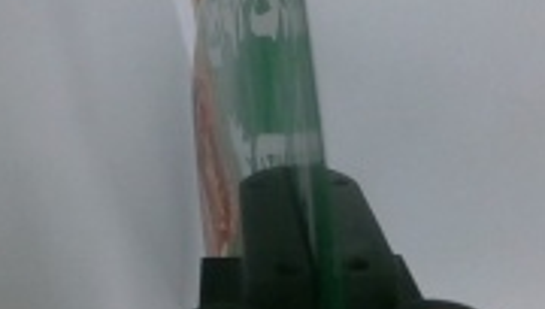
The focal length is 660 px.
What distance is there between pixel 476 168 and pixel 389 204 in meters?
0.046

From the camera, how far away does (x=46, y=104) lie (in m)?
0.305

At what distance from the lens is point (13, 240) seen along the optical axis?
30.4 cm

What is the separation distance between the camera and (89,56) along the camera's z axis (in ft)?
1.007

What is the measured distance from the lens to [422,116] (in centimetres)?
32.2

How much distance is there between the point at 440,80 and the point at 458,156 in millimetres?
38

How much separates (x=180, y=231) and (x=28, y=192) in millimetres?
74

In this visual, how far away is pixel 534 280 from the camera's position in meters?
0.327

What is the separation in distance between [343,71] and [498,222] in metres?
0.106

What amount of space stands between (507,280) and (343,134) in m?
0.108

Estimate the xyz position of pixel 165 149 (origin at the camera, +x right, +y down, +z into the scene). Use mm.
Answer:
(-51, -2, 310)

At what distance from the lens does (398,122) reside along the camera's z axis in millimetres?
321

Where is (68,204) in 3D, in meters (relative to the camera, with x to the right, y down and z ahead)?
(-0.097, 0.024, 0.306)

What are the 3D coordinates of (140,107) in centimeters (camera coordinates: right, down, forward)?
(-6.3, -2.2, 30.9)

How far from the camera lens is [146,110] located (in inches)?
12.17

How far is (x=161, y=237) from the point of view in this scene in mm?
310

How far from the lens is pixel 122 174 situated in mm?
308

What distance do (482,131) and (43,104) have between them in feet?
0.690
